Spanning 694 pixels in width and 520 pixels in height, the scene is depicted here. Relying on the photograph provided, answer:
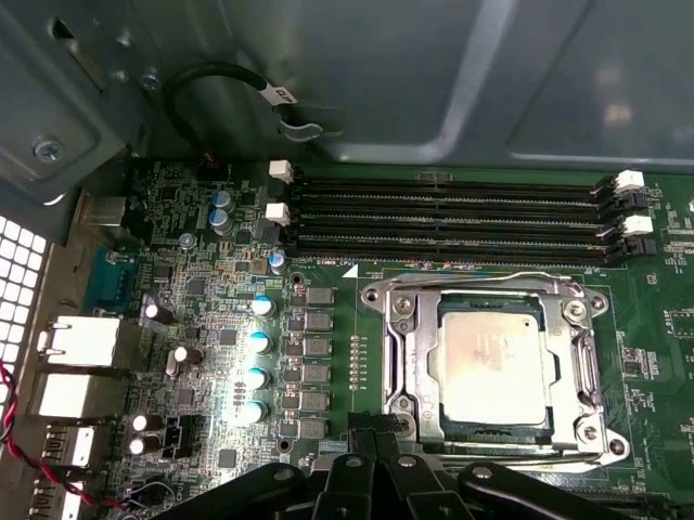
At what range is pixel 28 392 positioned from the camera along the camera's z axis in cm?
14.2

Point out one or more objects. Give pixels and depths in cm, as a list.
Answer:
- green motherboard (325, 358): 17.3 cm
- dull silver-grey square cpu (495, 366): 16.4 cm

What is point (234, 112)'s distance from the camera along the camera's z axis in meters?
0.17

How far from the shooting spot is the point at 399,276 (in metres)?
0.18

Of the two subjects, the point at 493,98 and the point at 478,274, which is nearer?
the point at 493,98

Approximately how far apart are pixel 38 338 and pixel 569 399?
0.632ft

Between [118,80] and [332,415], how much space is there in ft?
0.46

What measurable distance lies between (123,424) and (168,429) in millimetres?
23

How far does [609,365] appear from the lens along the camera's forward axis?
171mm

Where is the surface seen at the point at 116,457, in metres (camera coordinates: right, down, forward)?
(-0.088, 0.073, 0.162)

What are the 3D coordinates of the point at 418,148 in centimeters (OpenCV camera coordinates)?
(3.2, -5.3, 19.5)

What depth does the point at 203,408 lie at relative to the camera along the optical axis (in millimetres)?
169

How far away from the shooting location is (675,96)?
153mm

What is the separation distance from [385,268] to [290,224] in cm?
4.5

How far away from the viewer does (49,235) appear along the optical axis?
151mm

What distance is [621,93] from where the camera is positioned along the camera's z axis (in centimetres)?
15.2

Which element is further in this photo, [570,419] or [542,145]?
[542,145]
